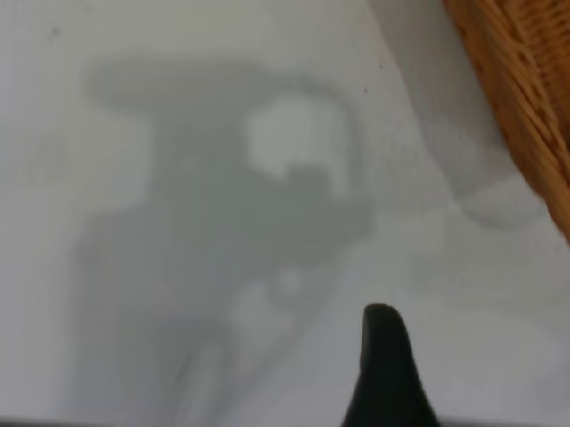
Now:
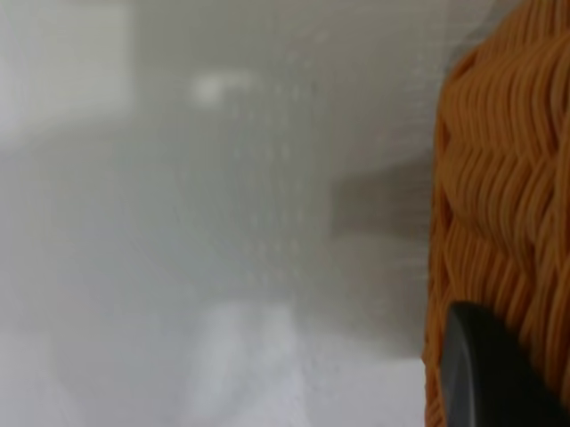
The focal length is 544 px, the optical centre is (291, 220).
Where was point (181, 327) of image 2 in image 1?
out of view
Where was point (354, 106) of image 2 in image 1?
out of view
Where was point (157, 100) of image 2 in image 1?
out of view
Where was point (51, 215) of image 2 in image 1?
out of view
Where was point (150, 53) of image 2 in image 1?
out of view
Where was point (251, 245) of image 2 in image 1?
out of view
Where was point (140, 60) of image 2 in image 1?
out of view
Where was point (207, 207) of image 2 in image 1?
out of view
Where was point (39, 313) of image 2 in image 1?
out of view
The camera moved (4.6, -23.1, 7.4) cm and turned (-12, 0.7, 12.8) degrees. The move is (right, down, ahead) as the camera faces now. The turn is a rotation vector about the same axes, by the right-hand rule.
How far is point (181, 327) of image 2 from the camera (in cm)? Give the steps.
Same point in image 1: out of view, so can't triangulate
Depth by eye ~ 19.3 cm
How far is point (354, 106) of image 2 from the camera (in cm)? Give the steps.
Same point in image 1: out of view, so can't triangulate
Depth by eye ~ 18.0 cm
